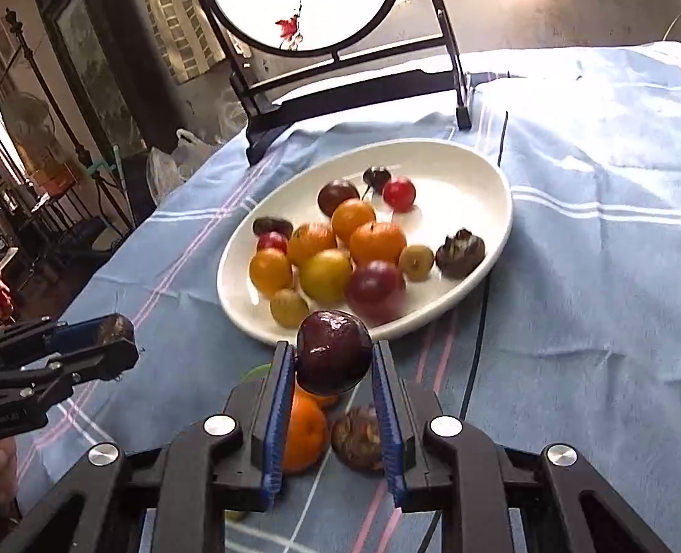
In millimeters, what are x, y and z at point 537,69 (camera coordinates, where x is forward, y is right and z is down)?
(501, 319, -327)

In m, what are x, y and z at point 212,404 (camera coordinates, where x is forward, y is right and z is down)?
(0.269, -0.095, 0.097)

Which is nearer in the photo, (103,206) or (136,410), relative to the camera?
(136,410)

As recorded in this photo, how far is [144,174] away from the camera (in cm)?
161.4

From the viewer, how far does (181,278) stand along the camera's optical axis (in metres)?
0.412

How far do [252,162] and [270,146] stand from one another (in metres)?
0.053

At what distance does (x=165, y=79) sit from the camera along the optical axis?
1.454 meters

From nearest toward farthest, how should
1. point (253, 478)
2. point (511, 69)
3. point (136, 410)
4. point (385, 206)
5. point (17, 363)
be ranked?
point (253, 478) → point (17, 363) → point (136, 410) → point (385, 206) → point (511, 69)

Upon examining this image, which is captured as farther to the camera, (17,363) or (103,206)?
(103,206)

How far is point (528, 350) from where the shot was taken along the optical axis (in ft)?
0.686

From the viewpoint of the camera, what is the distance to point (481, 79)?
1.763ft

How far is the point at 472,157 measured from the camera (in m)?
0.323

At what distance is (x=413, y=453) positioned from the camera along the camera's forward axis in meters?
0.075

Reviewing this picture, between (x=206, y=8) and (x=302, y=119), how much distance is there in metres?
0.251

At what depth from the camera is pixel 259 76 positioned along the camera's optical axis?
1.359m

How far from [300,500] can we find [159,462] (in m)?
0.153

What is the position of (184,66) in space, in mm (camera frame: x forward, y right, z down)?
(1119, -538, -719)

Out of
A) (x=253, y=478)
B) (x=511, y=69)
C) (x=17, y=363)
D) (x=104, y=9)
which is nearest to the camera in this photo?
(x=253, y=478)

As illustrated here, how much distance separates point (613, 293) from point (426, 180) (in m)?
0.208

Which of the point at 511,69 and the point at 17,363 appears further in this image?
the point at 511,69

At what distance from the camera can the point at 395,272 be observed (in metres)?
0.249

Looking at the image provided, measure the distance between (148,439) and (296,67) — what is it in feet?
4.451

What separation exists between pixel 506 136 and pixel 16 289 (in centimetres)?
395.3
